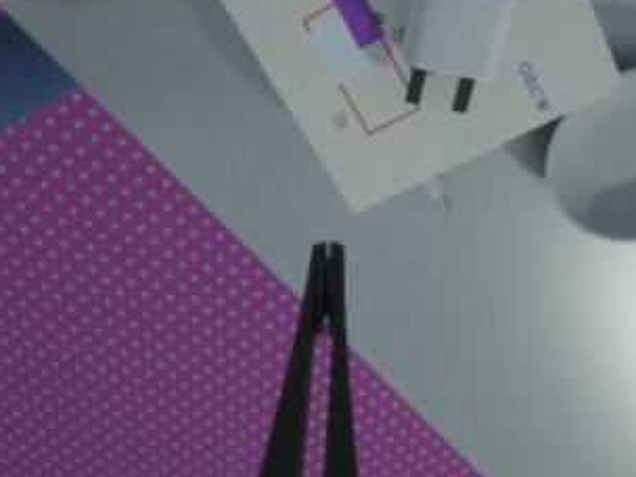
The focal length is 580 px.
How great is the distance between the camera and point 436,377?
430 mm

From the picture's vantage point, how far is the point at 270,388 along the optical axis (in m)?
1.59

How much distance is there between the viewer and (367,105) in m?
0.27

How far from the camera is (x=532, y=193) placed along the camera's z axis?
13.79 inches

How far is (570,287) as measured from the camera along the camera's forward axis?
38.3 cm

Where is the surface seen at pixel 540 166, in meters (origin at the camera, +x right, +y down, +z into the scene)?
(0.135, -0.045, 0.340)

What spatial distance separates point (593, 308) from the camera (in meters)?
0.39

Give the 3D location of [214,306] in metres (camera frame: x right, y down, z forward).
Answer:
(-0.249, 0.153, 1.466)

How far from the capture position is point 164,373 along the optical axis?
158.8cm

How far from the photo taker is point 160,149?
35.4 centimetres
